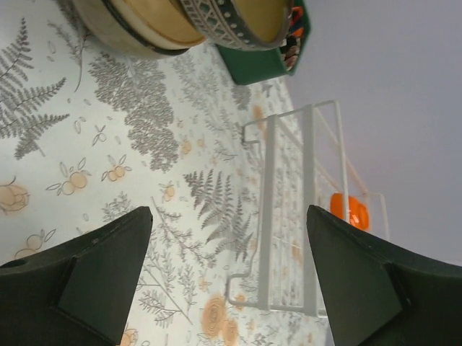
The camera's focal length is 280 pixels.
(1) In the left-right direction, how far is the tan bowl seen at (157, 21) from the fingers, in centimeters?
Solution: From here, 4.9 centimeters to the left.
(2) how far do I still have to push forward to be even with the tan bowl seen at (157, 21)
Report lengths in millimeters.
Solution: Still 121 millimeters.
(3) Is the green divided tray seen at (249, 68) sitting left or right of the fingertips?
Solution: The green divided tray seen at (249, 68)? right.
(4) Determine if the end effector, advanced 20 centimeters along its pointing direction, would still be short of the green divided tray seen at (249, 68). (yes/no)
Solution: Yes.
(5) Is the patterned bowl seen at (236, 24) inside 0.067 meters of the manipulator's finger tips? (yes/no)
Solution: No.
